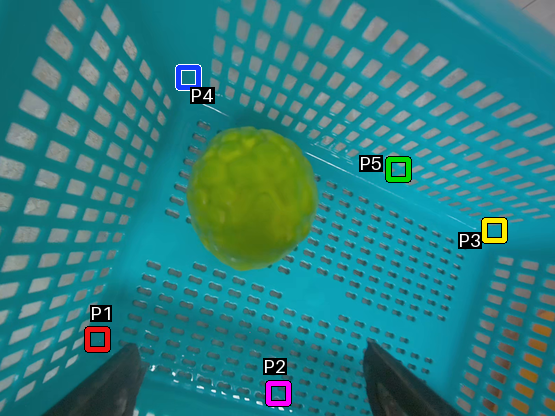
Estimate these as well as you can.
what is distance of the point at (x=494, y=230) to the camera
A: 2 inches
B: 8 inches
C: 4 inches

B

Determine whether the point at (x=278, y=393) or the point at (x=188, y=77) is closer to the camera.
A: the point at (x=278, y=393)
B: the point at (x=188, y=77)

B

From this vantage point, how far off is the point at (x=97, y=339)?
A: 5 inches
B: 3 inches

A

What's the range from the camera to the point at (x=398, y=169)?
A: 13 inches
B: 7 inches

B

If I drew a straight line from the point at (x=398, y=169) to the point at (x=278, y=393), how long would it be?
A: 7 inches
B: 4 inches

A

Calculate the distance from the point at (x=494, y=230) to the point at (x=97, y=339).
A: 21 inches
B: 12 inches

B

